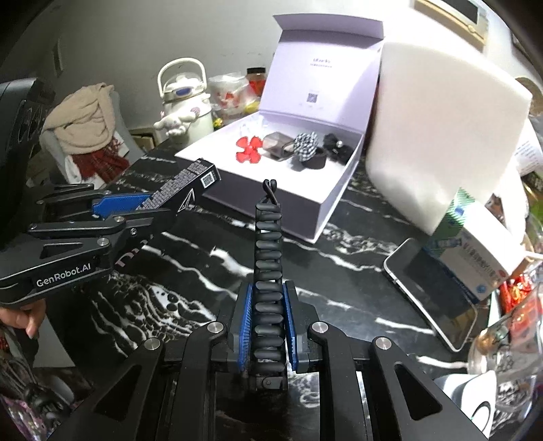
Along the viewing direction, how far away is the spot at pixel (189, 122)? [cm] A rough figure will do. The camera is 32 cm from the spot at pixel (189, 122).
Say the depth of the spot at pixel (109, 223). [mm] Close to 100 mm.
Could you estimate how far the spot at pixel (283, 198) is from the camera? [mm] Roughly 213 mm from the viewpoint.
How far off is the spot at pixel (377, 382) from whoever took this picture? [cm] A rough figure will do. Looks like 5 cm.
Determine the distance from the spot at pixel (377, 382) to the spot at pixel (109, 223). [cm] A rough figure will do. Around 15 cm.
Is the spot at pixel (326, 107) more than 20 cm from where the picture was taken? Yes
